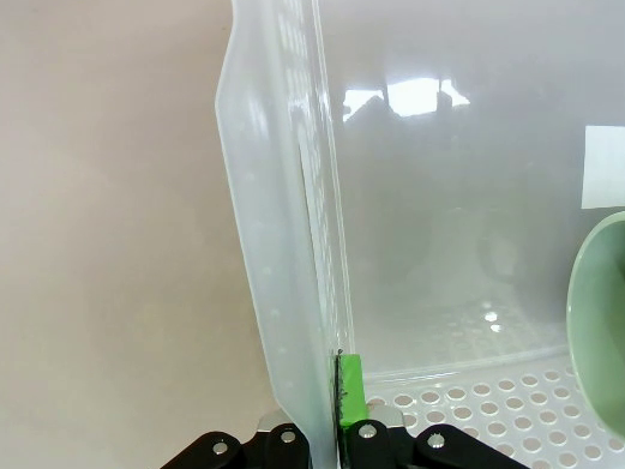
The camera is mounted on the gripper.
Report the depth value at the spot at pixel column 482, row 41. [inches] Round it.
approx. 6 in
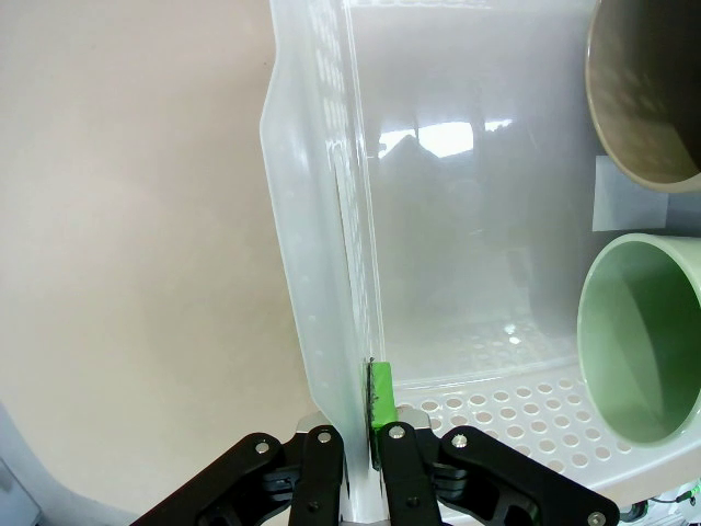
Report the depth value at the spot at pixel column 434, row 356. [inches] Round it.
approx. 8 in
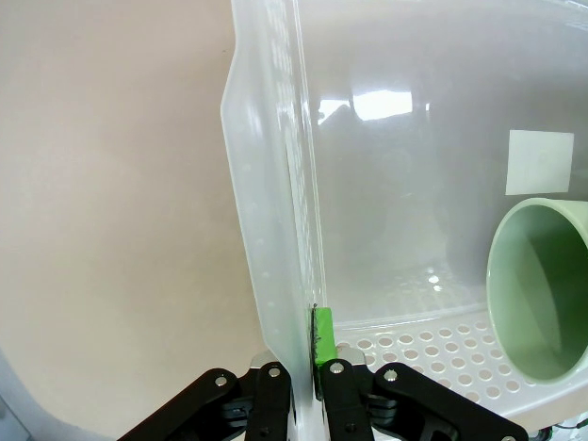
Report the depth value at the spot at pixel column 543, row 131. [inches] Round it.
approx. 6 in
